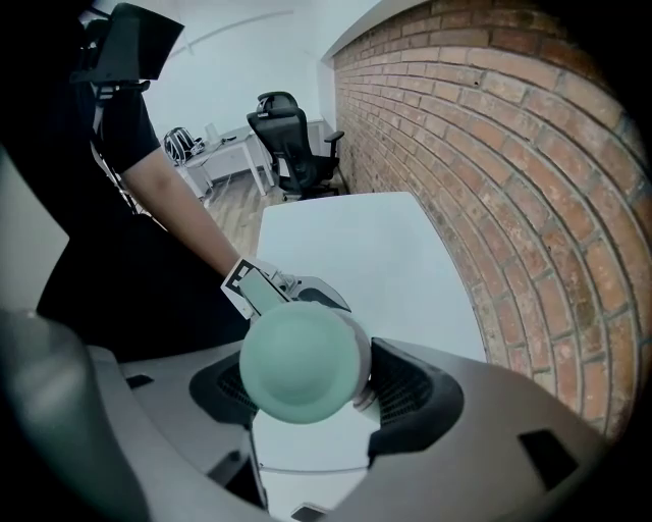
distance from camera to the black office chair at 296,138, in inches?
About 33.7 in.
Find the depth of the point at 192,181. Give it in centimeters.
About 170.0 cm.
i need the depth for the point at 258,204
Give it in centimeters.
About 175.8 cm.
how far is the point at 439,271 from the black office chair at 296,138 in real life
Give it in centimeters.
About 111.3 cm.
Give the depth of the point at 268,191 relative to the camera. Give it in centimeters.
About 187.8 cm.
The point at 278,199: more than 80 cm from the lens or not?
Yes.
